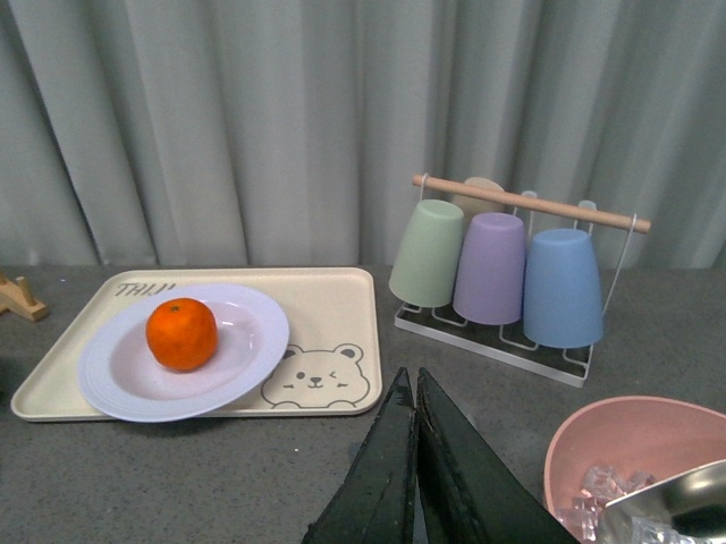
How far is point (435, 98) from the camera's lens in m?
0.596

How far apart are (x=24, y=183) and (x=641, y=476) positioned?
0.803 meters

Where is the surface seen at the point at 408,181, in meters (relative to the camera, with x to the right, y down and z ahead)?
(0.066, -0.138, 0.653)

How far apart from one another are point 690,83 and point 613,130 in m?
0.101

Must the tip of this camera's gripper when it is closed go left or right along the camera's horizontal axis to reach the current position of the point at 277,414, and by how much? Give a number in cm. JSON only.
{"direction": "left", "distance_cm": 9.3}

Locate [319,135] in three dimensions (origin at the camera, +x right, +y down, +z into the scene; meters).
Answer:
(-0.059, -0.190, 0.602)

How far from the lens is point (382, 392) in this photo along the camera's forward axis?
1.599ft

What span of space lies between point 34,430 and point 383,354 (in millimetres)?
368

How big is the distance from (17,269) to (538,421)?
777 millimetres

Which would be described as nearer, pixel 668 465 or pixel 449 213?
pixel 668 465

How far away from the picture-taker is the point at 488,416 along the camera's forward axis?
1.512ft

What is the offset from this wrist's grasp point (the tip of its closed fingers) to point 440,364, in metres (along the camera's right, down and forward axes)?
(0.082, 0.079, 0.426)

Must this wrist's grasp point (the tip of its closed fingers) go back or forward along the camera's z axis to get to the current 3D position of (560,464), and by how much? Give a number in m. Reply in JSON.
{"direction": "forward", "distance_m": 0.233}

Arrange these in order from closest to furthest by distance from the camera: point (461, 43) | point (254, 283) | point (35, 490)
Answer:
point (35, 490), point (461, 43), point (254, 283)

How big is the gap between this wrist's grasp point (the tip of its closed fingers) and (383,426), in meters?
0.022

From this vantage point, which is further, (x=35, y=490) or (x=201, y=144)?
(x=201, y=144)

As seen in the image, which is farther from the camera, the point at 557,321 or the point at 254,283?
the point at 254,283

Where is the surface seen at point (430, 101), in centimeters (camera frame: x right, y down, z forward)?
(8.8, -23.2, 59.3)

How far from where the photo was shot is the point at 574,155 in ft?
2.063

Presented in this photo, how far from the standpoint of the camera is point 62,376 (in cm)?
50.2

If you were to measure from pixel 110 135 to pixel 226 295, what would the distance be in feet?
0.860

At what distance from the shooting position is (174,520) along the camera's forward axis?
1.198 ft

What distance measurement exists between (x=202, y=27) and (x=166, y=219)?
27.6 cm

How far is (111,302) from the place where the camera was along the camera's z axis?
0.626 metres

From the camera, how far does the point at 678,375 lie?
1.681 feet

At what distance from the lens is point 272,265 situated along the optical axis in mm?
711

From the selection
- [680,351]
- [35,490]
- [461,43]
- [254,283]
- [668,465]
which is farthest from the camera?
[254,283]
